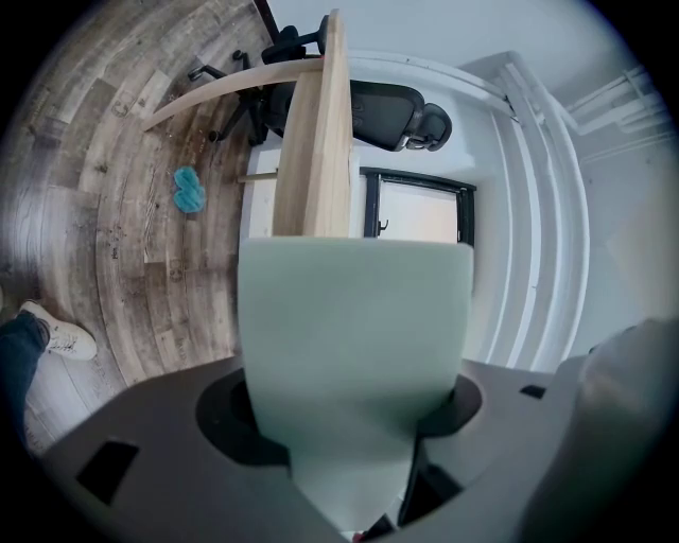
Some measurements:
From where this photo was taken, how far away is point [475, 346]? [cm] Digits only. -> 94.3
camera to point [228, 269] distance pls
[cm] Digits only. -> 90.5
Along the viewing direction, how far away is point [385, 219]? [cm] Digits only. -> 117.9
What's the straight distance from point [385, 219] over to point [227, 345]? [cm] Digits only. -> 144.9
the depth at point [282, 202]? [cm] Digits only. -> 22.3
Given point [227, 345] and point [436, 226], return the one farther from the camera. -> point [436, 226]
